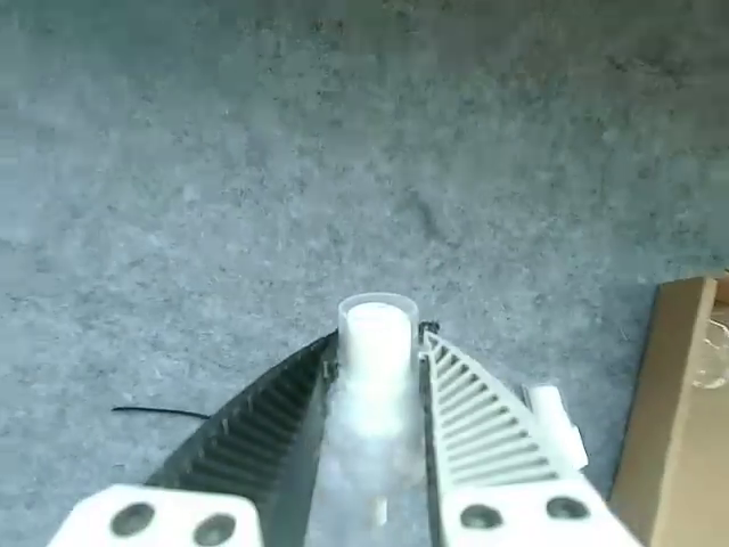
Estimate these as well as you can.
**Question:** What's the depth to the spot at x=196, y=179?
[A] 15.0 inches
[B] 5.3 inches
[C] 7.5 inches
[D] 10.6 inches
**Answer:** D

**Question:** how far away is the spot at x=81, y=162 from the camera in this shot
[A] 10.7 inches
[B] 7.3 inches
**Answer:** A

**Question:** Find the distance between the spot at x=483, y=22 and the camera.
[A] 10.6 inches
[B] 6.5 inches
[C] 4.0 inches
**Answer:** A

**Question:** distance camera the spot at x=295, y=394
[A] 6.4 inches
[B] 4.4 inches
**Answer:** B

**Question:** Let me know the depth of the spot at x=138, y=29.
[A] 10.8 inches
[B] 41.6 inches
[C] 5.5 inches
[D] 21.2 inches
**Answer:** A

